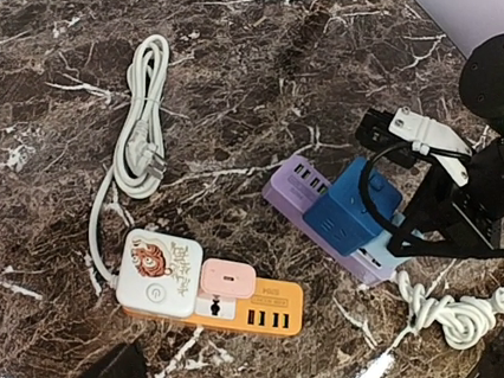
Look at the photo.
| distance, fingertips to the blue block located at <337, 217> (millimetres) | 268 |
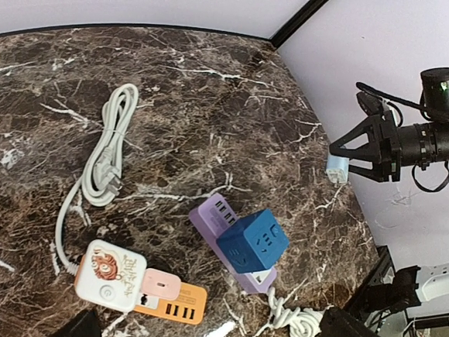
| distance, fingertips to the blue block located at <255, 242> (millimetres) | 221 |
